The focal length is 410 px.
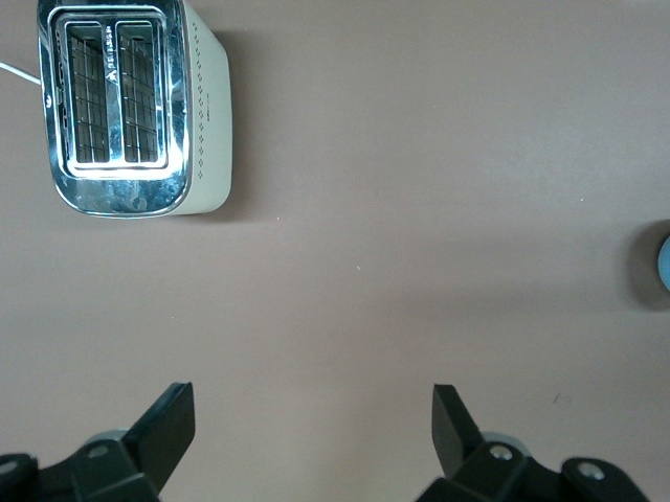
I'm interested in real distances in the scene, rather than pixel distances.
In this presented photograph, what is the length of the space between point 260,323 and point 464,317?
0.310m

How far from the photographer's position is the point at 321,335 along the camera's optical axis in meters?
0.620

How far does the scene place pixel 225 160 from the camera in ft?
1.782

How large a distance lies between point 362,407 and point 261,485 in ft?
0.699

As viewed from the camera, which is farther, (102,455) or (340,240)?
(340,240)

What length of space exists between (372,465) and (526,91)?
0.611 meters

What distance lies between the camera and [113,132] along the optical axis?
0.435 m

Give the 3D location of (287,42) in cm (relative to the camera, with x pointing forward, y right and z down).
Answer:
(57.1, -7.2, -30.2)

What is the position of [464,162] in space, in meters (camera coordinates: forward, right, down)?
(0.584, 0.182, -0.134)

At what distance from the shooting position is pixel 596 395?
24.44 inches

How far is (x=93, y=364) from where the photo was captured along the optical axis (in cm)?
63.5

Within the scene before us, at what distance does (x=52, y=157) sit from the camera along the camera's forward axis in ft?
1.411

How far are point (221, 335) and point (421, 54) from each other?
506 mm

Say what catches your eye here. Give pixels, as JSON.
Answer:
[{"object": "blue bowl", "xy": [664, 264]}]

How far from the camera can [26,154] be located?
1.965 ft

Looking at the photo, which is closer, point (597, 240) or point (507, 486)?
point (507, 486)

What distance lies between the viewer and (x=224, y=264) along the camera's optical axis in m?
0.611
